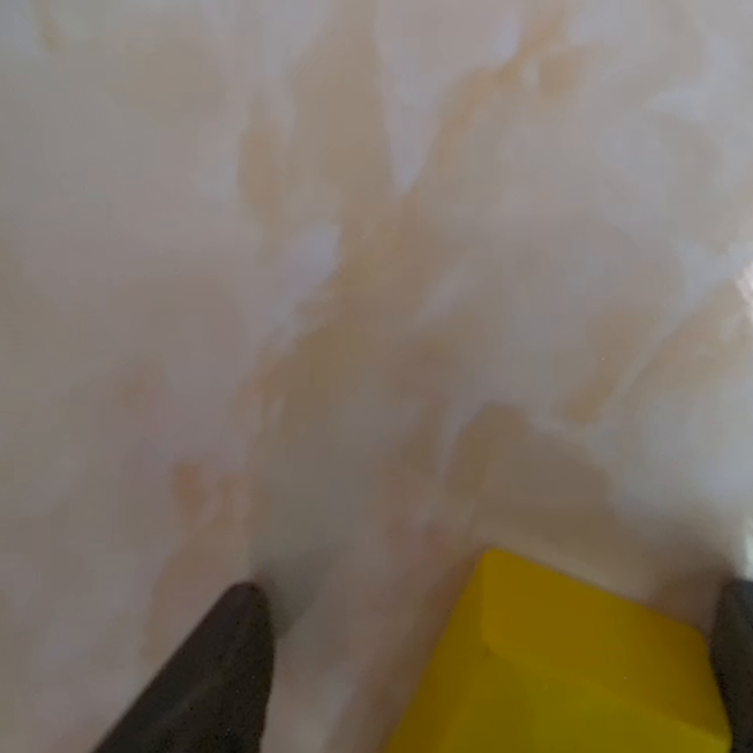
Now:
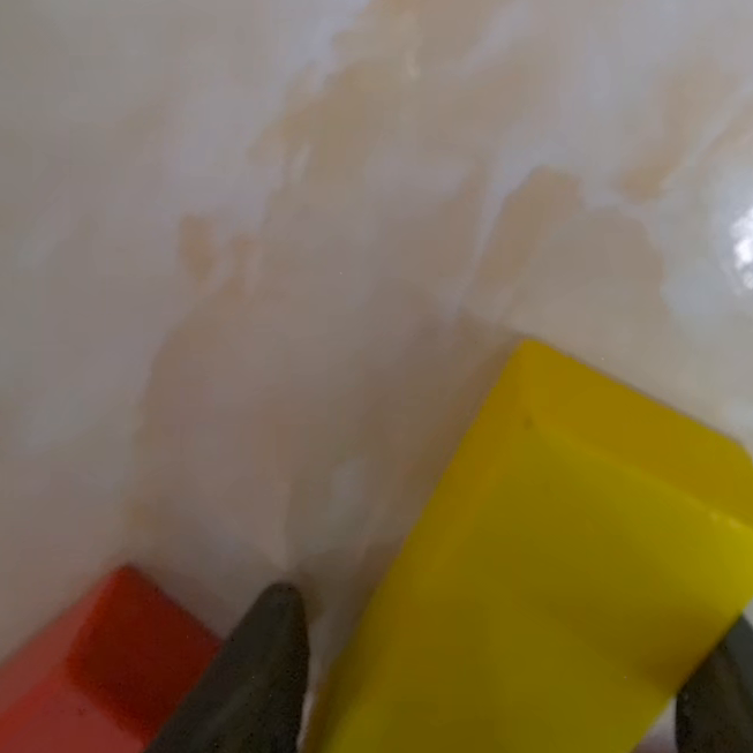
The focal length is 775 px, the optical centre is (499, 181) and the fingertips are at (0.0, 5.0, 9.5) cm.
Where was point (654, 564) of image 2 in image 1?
out of view
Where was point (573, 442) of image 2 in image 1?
[528, 666]
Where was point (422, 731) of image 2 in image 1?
out of view
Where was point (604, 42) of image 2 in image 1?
[536, 295]
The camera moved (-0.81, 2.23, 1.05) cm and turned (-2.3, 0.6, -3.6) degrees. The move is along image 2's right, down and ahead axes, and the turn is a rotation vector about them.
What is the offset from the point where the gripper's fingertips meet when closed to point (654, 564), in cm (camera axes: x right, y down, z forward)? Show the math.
Same point in image 1: out of view, so can't triangulate
Depth ≈ 7.9 cm
Right of the camera ≈ 1.6 cm
Down from the camera ≈ 3.7 cm
From the fingertips = (right, down, depth) - fingertips = (1.6, 3.7, 7.9) - (0.0, 5.0, 9.5) = (1.6, -1.3, -1.6) cm
Between the fingers? no
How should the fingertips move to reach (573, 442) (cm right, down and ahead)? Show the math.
Same point in image 1: (528, 666)
Lens distortion: small, but non-square pixels can throw off triangulation
Depth ≈ 7.6 cm
Right of the camera ≈ 0.7 cm
Down from the camera ≈ 2.4 cm
From the fingertips = (right, down, depth) - fingertips = (0.7, 2.4, 7.6) - (0.0, 5.0, 9.5) = (0.7, -2.6, -1.9) cm
Between the fingers? no
